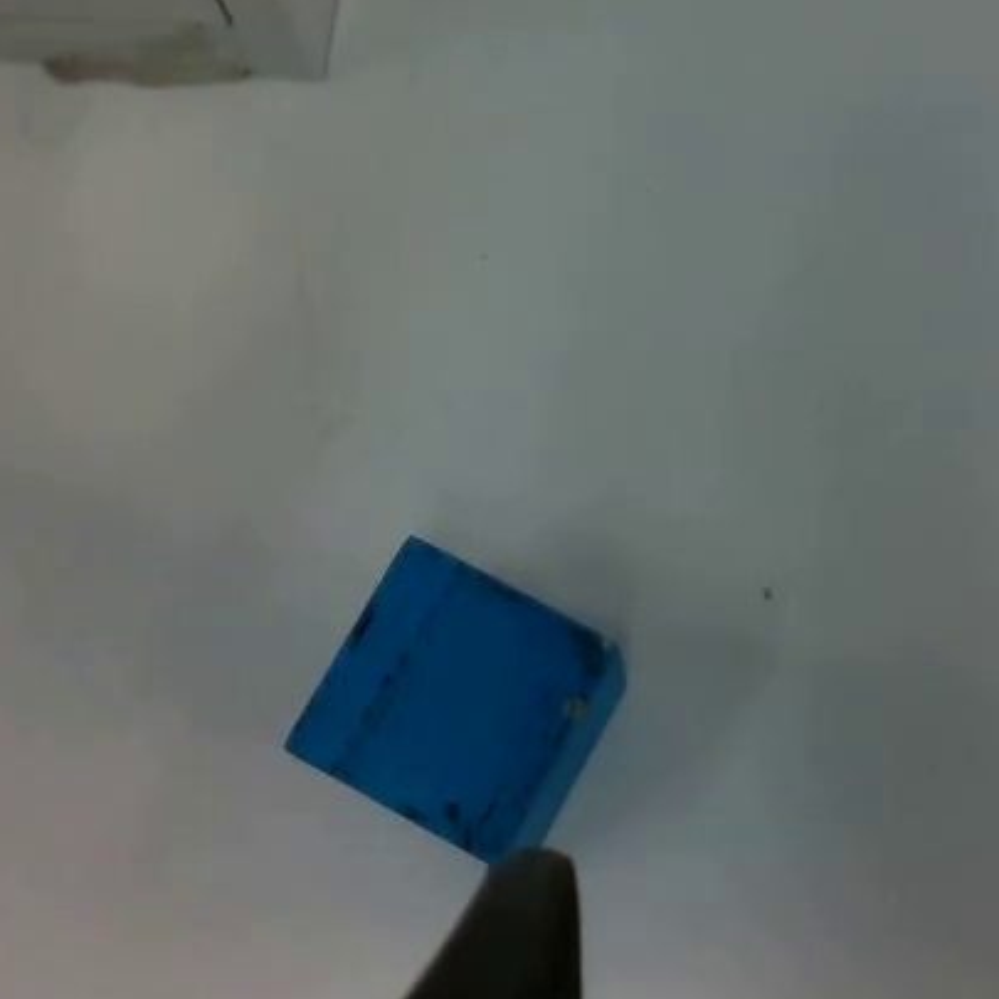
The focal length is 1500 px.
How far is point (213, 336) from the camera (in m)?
0.367
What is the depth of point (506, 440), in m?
0.356
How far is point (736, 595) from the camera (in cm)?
34.4
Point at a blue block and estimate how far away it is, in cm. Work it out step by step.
Location: (462, 704)
Opposite edges: (402, 812), (523, 595)
Span in the image = √((523 − 402)² + (812 − 595)²) = 248 px
True span ≈ 4.8 cm
Depth = focal length × true span / span in the image = 1500 × 4.8 / 248 = 29.0 cm
